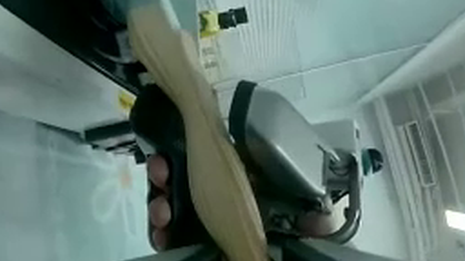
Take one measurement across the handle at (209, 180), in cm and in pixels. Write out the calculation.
Actual size ~ 2.1 cm
Edge pixels: (190, 188), (243, 169)
Size in pixels = sqrt((243 - 190)**2 + (188 - 169)**2) = 56 px
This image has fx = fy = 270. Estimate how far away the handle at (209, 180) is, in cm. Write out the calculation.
Depth = focal length * actual size / size in pixels = 270 * 2.1 / 56 = 10.1 cm
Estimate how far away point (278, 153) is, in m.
0.105
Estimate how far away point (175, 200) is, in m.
0.132
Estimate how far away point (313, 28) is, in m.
1.257
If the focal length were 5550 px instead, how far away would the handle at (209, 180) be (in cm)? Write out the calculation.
Depth = focal length * actual size / size in pixels = 5550 * 2.1 / 56 = 208.1 cm
